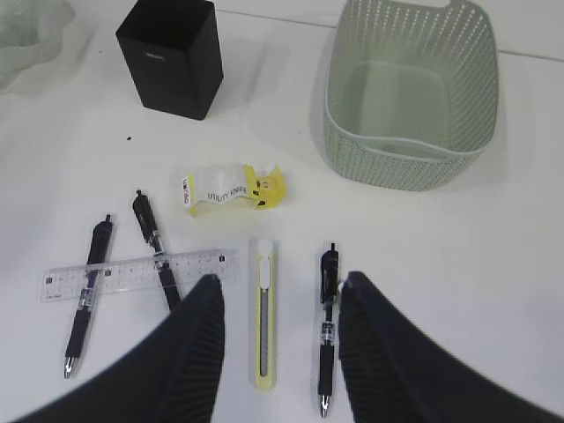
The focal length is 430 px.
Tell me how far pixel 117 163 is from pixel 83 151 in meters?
0.041

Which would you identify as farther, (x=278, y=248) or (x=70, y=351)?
(x=278, y=248)

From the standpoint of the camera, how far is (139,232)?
1.365 feet

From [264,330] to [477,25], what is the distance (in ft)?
1.232

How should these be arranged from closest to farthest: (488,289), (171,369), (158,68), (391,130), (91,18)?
(171,369) < (488,289) < (158,68) < (391,130) < (91,18)

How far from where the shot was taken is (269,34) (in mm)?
553

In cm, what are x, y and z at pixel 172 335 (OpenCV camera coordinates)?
(-2.2, 2.7, 8.5)

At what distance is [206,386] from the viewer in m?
0.096

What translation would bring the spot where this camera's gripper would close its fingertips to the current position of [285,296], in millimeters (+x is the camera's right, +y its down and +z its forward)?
(3, 65, 266)

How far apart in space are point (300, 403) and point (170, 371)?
30.6cm

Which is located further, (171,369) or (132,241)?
(132,241)

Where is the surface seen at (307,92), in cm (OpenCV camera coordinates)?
(2.8, -12.1, 50.7)

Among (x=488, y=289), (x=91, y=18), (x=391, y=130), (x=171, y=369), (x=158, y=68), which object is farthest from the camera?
(x=91, y=18)

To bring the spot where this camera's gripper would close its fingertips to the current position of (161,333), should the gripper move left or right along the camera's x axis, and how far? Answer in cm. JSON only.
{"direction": "left", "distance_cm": 2.3}

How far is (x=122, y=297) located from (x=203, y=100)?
0.216 m

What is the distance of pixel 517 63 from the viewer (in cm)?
53.4

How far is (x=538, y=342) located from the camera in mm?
371

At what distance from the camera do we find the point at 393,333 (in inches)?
3.34

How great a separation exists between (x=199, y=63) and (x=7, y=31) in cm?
29.8

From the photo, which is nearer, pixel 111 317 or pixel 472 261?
pixel 111 317

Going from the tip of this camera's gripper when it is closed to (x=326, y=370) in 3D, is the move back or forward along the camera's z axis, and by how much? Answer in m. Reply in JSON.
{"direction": "forward", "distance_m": 0.229}

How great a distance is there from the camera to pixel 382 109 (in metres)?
0.496

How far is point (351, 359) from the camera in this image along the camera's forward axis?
0.344 feet

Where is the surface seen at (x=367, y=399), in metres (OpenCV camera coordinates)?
(0.018, 0.043, 0.091)

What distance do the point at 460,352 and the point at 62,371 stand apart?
1.078ft

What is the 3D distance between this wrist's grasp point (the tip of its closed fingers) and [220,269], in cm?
27.8

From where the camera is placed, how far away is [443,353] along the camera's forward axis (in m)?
0.079
